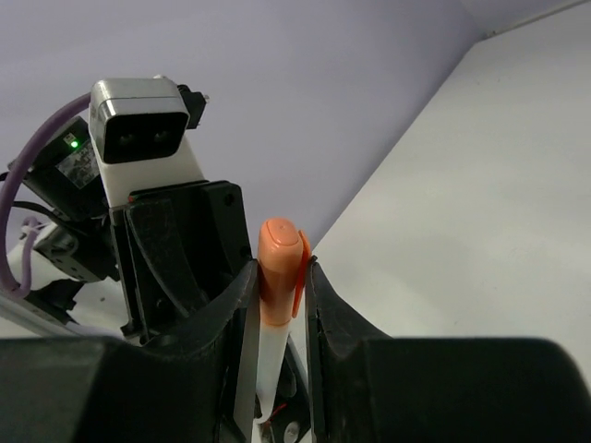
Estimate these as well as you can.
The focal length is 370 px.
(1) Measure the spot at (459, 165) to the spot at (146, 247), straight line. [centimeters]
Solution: 44.1 centimeters.
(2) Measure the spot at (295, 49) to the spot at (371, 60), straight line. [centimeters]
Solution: 15.9 centimeters.
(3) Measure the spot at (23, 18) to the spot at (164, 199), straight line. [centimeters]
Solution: 62.1 centimeters.
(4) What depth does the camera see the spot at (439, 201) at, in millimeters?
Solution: 485 millimeters.
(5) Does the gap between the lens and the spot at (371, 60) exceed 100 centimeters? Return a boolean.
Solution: False
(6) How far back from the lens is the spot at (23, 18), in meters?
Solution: 0.582 meters.
